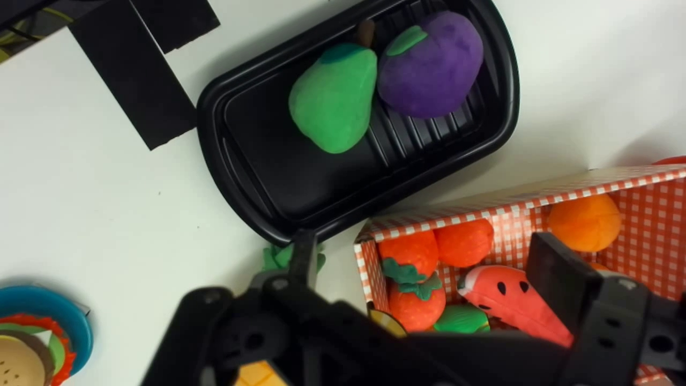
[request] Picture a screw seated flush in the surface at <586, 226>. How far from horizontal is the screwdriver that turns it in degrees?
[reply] 61
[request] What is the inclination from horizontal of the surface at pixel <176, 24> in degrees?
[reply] 1
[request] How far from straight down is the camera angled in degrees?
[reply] 16
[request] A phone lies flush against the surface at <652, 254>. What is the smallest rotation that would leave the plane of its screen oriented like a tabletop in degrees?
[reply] 88
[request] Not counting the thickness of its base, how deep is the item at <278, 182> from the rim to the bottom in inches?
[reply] 1.2
